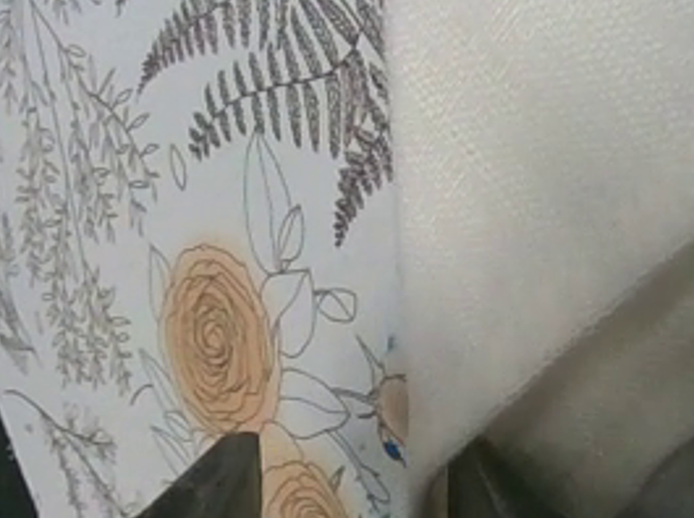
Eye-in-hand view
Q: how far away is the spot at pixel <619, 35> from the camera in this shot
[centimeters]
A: ~11.0 cm
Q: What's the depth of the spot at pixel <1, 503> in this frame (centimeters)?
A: ~30.8 cm
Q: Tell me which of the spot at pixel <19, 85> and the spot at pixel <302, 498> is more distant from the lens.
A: the spot at pixel <19, 85>
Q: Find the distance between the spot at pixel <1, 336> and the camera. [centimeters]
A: ~28.8 cm
